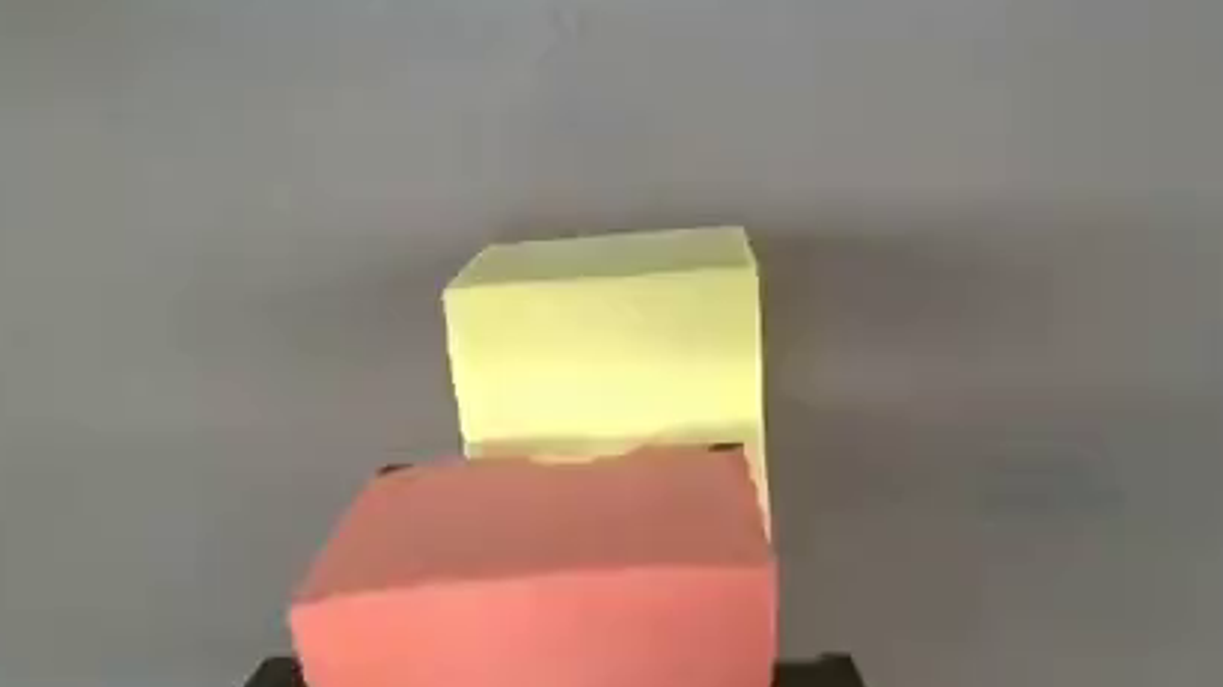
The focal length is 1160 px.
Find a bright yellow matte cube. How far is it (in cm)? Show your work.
Position in the image: (596, 346)
Opposite edges: (452, 375), (759, 365)
Size in the image = √((759 - 452)² + (375 - 365)²) = 307 px
Physical size ≈ 5.9 cm
Distance from the camera = focal length × physical size / size in the image = 1160 × 5.9 / 307 = 22.3 cm
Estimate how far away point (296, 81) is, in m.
0.272
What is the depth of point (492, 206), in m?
0.277
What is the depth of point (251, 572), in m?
0.300
